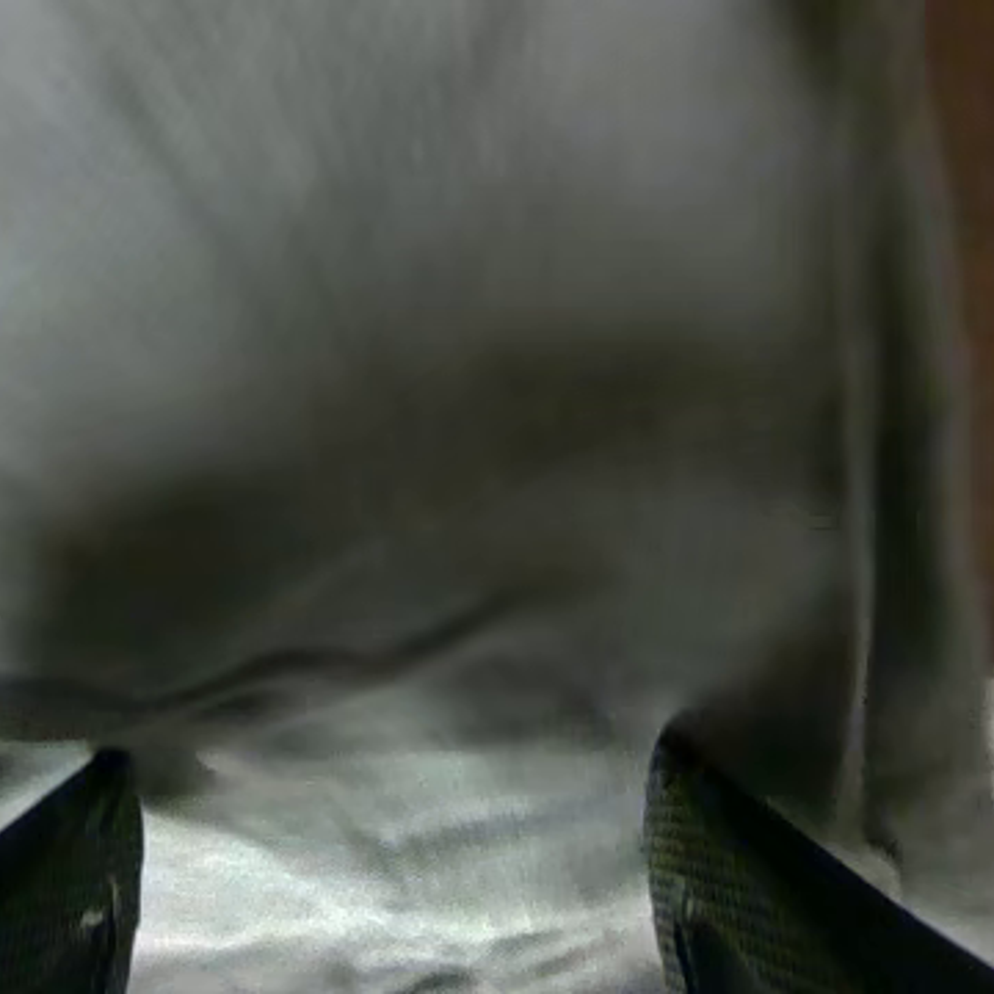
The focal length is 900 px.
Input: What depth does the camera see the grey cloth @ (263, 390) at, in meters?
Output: 0.098
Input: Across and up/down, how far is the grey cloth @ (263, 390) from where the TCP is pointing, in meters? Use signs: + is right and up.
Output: -0.013, +0.041
